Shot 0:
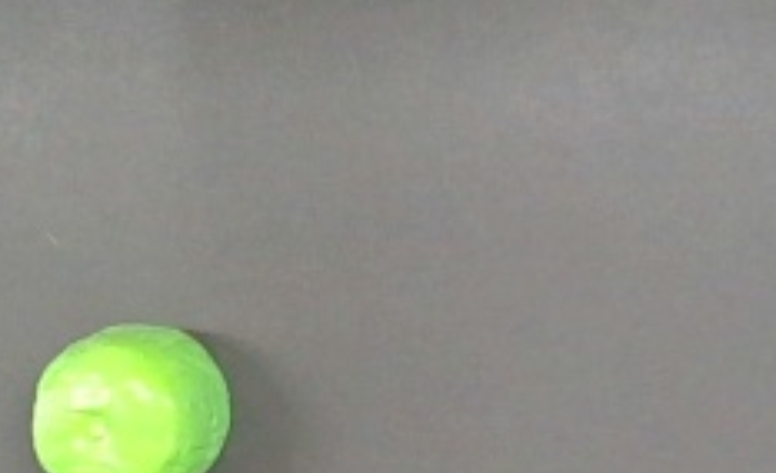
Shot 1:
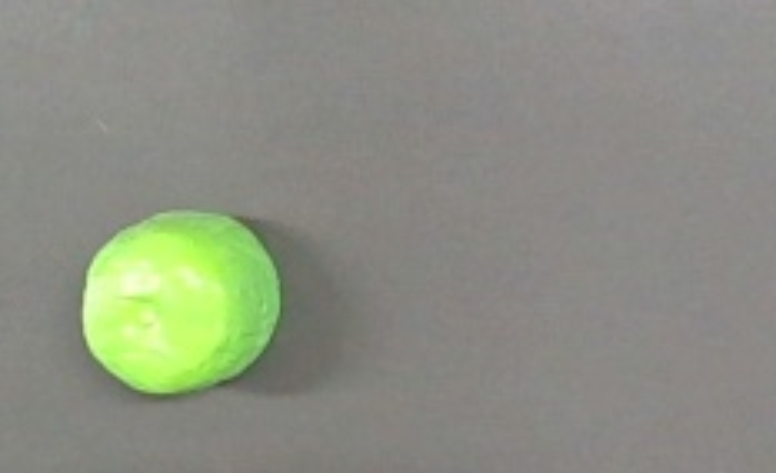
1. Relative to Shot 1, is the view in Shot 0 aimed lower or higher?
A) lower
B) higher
B) higher
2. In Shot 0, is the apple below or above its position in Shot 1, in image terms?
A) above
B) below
B) below
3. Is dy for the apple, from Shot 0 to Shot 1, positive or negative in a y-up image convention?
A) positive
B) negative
A) positive
